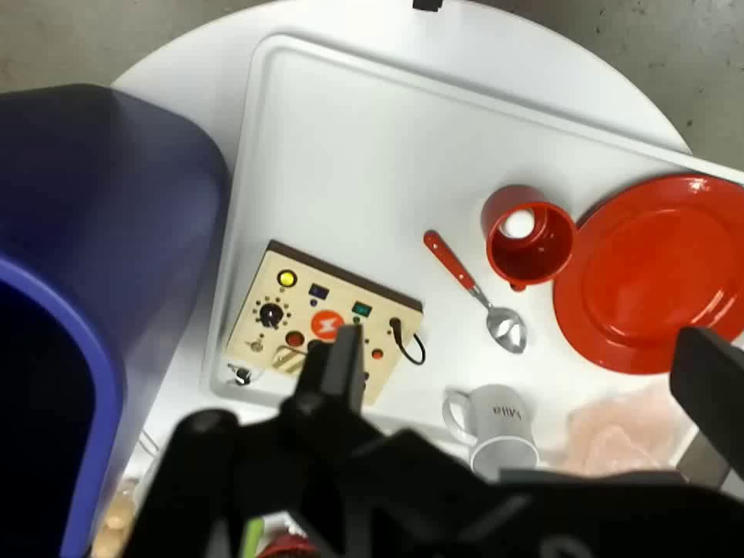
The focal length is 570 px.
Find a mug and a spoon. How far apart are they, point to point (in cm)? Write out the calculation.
Mug: at (495, 432), depth ≈ 67.4 cm
Spoon: at (505, 326), depth ≈ 69.6 cm
Difference in the image plane ≈ 12.5 cm
Depth difference = 69.6 - 67.4 = 2.2 cm
Distance = √(difference in the image plane² + depth difference²) = √(12.5² + 2.2²) = 12.7 cm
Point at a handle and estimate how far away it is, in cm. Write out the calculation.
Position in the image: (436, 245)
Edges: (426, 232), (472, 288)
Size in the image = √((472 - 426)² + (288 - 232)²) = 72 px
Actual size ≈ 8.7 cm
Distance = focal length × actual size / size in the image = 570 × 8.7 / 72 = 68.9 cm
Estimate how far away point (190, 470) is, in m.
0.096
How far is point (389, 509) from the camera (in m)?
0.089
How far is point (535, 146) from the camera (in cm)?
61.1
